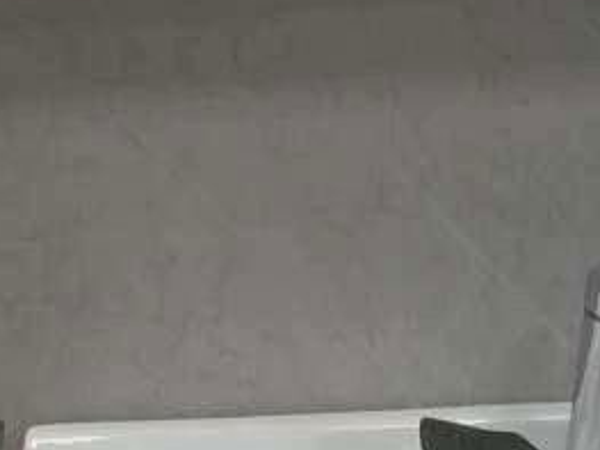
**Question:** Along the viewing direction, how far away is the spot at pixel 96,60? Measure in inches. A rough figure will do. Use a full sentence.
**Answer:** The camera sees the spot at pixel 96,60 at a depth of 23 inches.

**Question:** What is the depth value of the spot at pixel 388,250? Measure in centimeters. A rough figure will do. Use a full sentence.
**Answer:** The spot at pixel 388,250 appears at a camera distance of 64 centimeters.

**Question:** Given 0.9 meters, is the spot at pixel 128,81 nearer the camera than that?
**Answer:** Yes.

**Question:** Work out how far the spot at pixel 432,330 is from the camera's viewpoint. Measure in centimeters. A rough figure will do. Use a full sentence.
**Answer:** The distance from the camera to the spot at pixel 432,330 is 66 centimeters.

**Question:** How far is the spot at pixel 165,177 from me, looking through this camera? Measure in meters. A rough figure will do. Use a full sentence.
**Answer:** In camera coordinates, the spot at pixel 165,177 has a depth of 0.61 meters.

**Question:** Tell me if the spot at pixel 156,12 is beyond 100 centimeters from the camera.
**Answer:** No.

